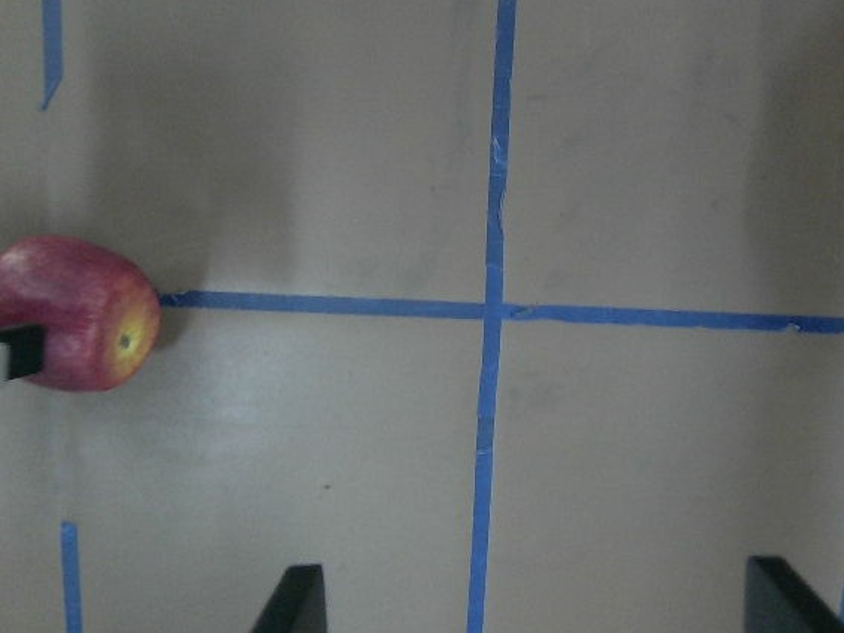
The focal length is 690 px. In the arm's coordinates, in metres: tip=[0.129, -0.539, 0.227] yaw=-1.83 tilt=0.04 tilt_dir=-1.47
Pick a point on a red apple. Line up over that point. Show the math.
Red apple: at (67, 285)
Where the gripper would land: (485, 383)
Gap right in the image ≈ -0.207 m
Gap up in the image ≈ 0.065 m
Image right, in the arm's axes = (cos(yaw), sin(yaw)) = (cos(-1.83), sin(-1.83)) = (-0.256, -0.967)
Image up, in the arm's axes = (-sin(yaw), cos(yaw)) = (0.967, -0.256)
Move = gap right × image right + gap up × image up = -0.207 × (-0.256, -0.967) + 0.065 × (0.967, -0.256) = (0.116, 0.184) m
New position = tip + move = (0.129, -0.539) + (0.116, 0.184) = (0.245, -0.355) m
Distance to move = √(0.116² + 0.184²) = 0.218 m
Lined up before the move (within 0.02 m)? 0.218 ≥ 0.02, so no
